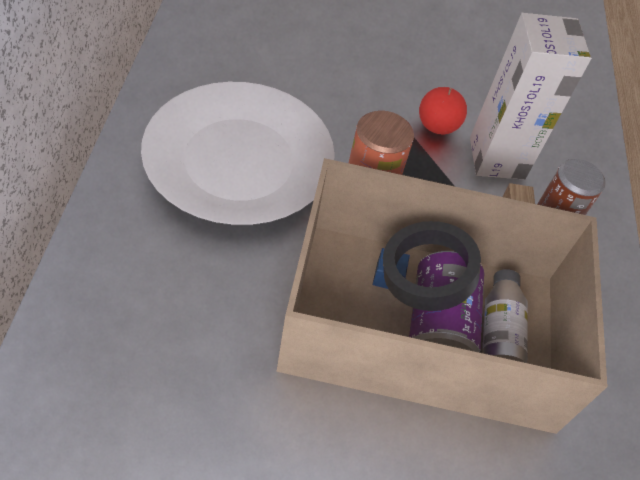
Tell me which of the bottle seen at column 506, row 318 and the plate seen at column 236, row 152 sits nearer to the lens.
The bottle.

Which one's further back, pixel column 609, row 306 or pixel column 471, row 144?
Pixel column 471, row 144.

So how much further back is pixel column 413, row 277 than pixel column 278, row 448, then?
133 millimeters.

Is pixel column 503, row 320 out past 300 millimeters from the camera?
Yes.

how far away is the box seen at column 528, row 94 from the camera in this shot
821 millimeters.

